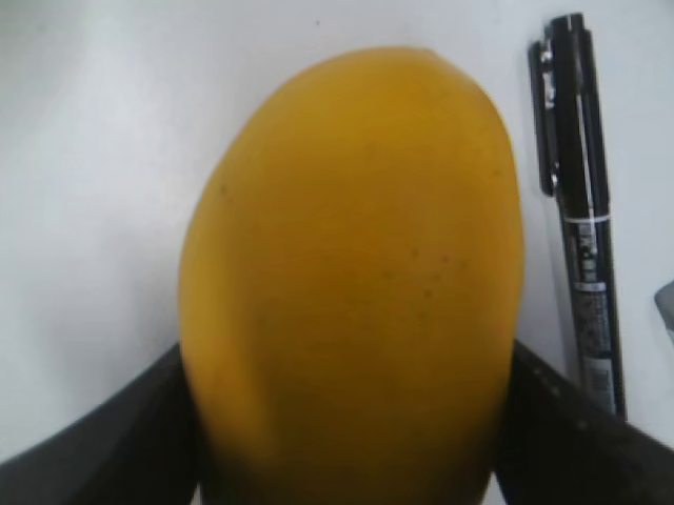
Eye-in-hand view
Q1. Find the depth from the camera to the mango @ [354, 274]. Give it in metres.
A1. 0.077 m.

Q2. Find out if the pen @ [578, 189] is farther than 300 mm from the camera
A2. No.

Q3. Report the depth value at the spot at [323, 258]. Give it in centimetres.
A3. 7.7 cm.

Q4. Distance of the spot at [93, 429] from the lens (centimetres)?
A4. 7.8 cm.

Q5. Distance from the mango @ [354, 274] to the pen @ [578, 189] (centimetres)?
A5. 7.7 cm.

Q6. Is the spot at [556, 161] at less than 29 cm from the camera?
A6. Yes.

